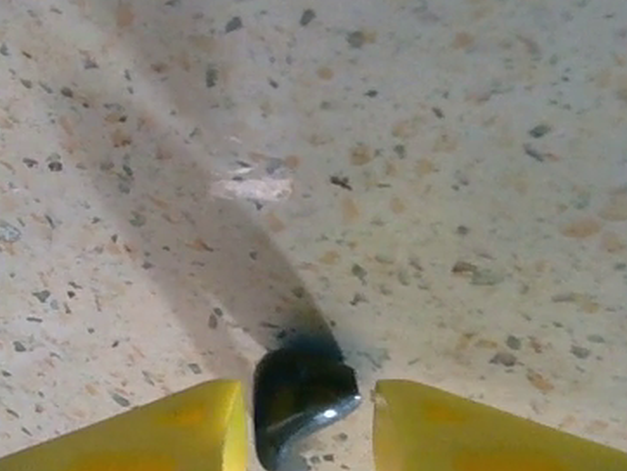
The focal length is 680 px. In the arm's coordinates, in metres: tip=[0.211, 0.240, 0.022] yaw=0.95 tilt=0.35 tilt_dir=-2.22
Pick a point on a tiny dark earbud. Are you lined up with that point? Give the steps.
Tiny dark earbud: pixel (300, 400)
Where the gripper would land: (325, 375)
Offset right in the picture ≈ -0.003 m
Offset up in the picture ≈ -0.004 m
Picture right, in the arm's axes = (cos(yaw), sin(yaw)) = (cos(0.95), sin(0.95)) = (0.582, 0.813)
Picture up, in the arm's axes = (-sin(yaw), cos(yaw)) = (-0.813, 0.582)
Move = offset right × picture right + offset up × picture up = -0.003 × (0.582, 0.813) + (-0.004) × (-0.813, 0.582) = (0.002, -0.005) m
Target = tip + move = (0.211, 0.240) + (0.002, -0.005) = (0.213, 0.235) m
Distance to move = √(0.002² + (-0.005)²) = 0.005 m
Lined up (within 0.02 m)? 0.005 < 0.02, so yes
